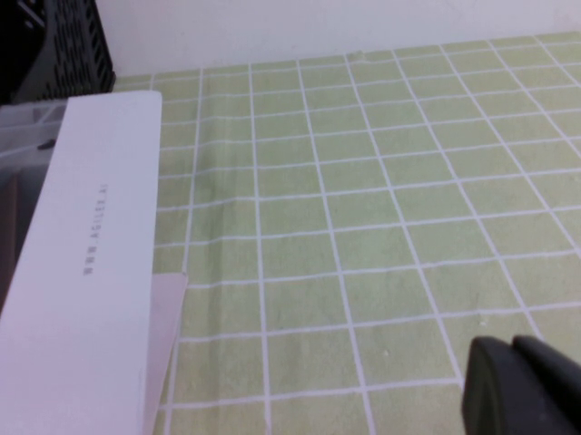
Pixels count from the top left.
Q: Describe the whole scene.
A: A pale green surface marked with a grid of light lines fills most of the view. On the left is a white panel with small grey lettering, with dark objects behind it. A blurry dark shape pokes in at the bottom right corner.
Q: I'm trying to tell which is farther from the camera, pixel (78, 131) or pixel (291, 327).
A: Pixel (291, 327)
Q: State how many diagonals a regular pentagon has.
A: A regular pentagon has five diagonals.
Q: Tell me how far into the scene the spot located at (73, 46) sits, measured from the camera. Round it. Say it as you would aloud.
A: Thirty-nine centimetres
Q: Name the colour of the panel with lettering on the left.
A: White.
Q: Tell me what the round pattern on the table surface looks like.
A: It isn't round; it's a grid of straight lines.
